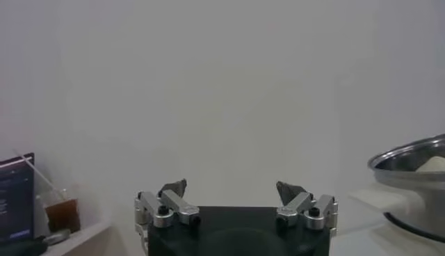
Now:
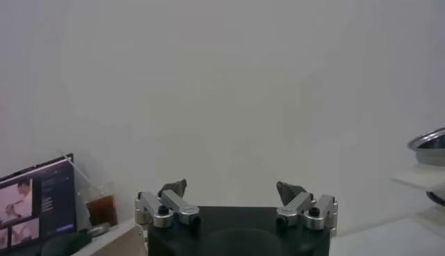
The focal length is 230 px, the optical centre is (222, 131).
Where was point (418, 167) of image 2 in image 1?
[376, 186]
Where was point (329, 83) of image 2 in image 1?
[302, 95]
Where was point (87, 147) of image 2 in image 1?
[51, 147]
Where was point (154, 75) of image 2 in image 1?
[127, 75]
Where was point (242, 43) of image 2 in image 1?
[219, 49]
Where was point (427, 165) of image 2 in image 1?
[383, 185]
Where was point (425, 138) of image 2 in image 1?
[383, 156]
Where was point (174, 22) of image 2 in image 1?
[151, 22]
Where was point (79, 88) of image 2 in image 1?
[44, 84]
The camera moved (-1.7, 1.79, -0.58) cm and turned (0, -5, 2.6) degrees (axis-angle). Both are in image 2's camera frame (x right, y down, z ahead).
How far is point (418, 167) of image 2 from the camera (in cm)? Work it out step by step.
Match in image 1: (376, 186)
Lens distortion: small
Corrected for the turn = (376, 186) rotated by (0, 5, -2.6) degrees = (410, 182)
Disparity in y = 182 − 167 = 15 px
Pixels from centre = 182 − 131 = 51 px
Depth = (focal length × move down − pixels from centre × move ahead) ÷ disparity = (230 × 1.79 − 51 × (-0.58)) ÷ 15 = (411.7 − (-29.58)) ÷ 15 = 441.28 ÷ 15 = 29.4 cm
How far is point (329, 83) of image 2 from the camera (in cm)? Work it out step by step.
Match in image 1: (302, 95)
Lens distortion: small
Corrected for the turn = (302, 95) rotated by (0, 5, -2.6) degrees = (323, 90)
Disparity in y = 90 − 83 = 7 px, too small to triangulate
Depth by eye ≈ 59.1 cm
